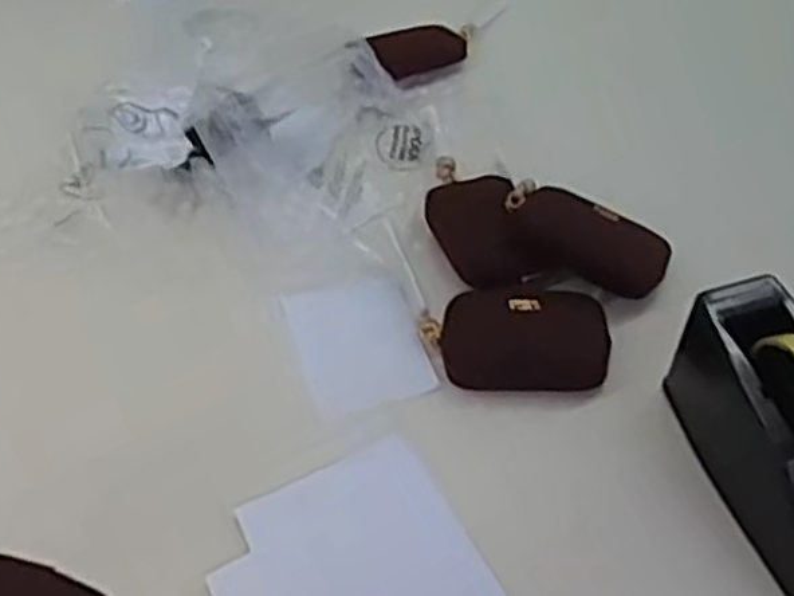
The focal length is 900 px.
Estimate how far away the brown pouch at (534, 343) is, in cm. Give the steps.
Edges: (438, 338), (611, 337)
True size ≈ 12.2 cm
Size in the image = sqrt((611 - 438)^2 + (338 - 337)^2) = 173 px
Distance from the camera = focal length * true size / size in the image = 900 * 12.2 / 173 = 63.5 cm
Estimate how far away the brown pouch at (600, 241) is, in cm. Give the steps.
Edges: (510, 208), (660, 282)
True size ≈ 12.8 cm
Size in the image = sqrt((660 - 510)^2 + (282 - 208)^2) = 167 px
Distance from the camera = focal length * true size / size in the image = 900 * 12.8 / 167 = 69.0 cm
